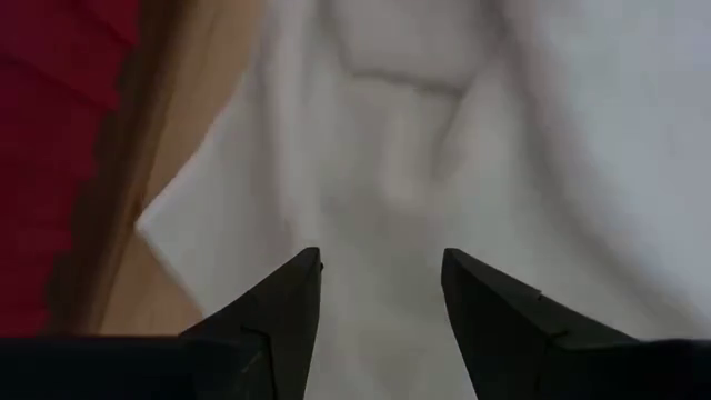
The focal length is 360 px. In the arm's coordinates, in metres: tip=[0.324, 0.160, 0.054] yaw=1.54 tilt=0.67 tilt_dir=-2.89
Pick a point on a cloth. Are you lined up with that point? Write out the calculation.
Cloth: at (379, 161)
Where the gripper would land if it went straight down: (406, 279)
Offset right in the image ≈ -0.012 m
Offset up in the image ≈ 0.056 m
Image right, in the arm's axes = (cos(yaw), sin(yaw)) = (cos(1.54), sin(1.54)) = (0.031, 1.000)
Image up, in the arm's axes = (-sin(yaw), cos(yaw)) = (-1.000, 0.031)
Move = offset right × image right + offset up × image up = -0.012 × (0.031, 1.000) + 0.056 × (-1.000, 0.031) = (-0.056, -0.010) m
Goal = tip + move = (0.324, 0.160) + (-0.056, -0.010) = (0.268, 0.150) m
Distance to move = √((-0.056)² + (-0.010)²) = 0.057 m
Lined up (within 0.02 m)? 0.057 ≥ 0.02, so no
